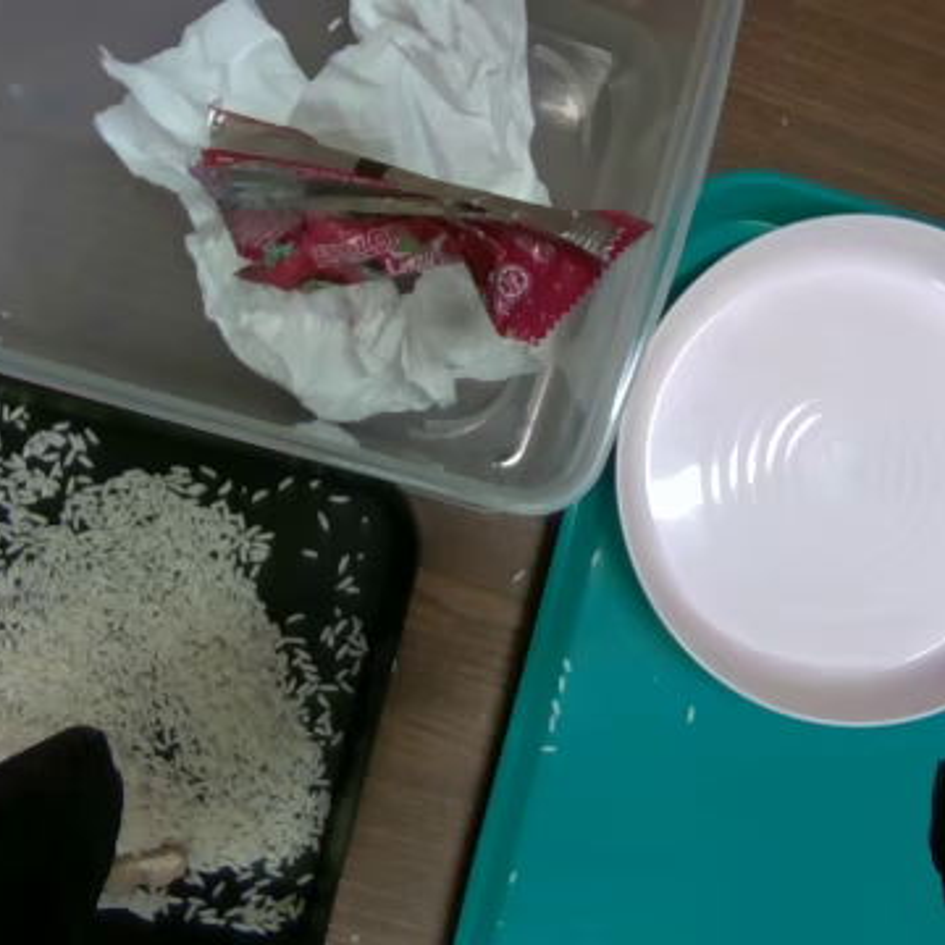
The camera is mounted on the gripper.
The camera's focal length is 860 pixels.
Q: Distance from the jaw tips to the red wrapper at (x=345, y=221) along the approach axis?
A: 18.8 centimeters.
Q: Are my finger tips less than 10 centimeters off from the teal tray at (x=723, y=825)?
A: Nope.
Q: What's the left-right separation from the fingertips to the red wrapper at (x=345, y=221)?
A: 5.4 centimeters left.
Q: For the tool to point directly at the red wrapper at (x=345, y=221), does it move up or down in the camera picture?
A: Up.
